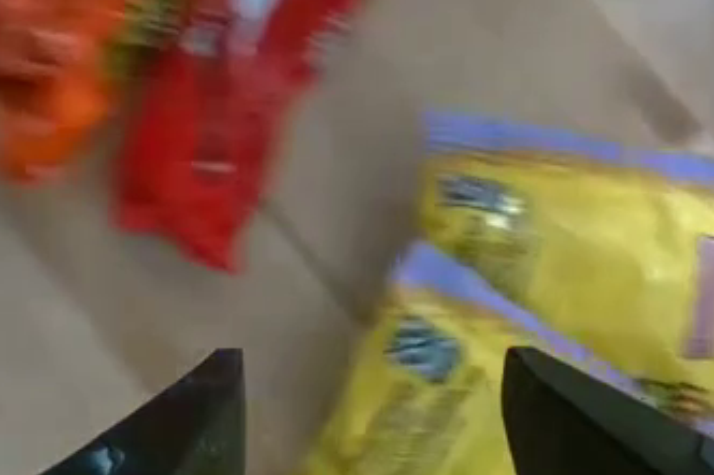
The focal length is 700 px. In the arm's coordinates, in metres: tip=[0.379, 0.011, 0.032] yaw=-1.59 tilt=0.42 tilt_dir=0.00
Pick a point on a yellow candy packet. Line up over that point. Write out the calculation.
Yellow candy packet: at (620, 235)
Where the gripper would land: (386, 372)
Gap right in the picture ≈ 0.047 m
Gap up in the picture ≈ 0.026 m
Picture right, in the arm's axes = (cos(yaw), sin(yaw)) = (cos(-1.59), sin(-1.59)) = (-0.019, -1.000)
Picture up, in the arm's axes = (-sin(yaw), cos(yaw)) = (1.000, -0.019)
Move = gap right * picture right + gap up * picture up = 0.047 * (-0.019, -1.000) + 0.026 * (1.000, -0.019) = (0.025, -0.047) m
Goal = tip + move = (0.379, 0.011) + (0.025, -0.047) = (0.404, -0.036) m
Distance to move = sqrt(0.025^2 + (-0.047)^2) = 0.053 m
Already lined up (within 0.02 m)? 0.053 >= 0.02, so no
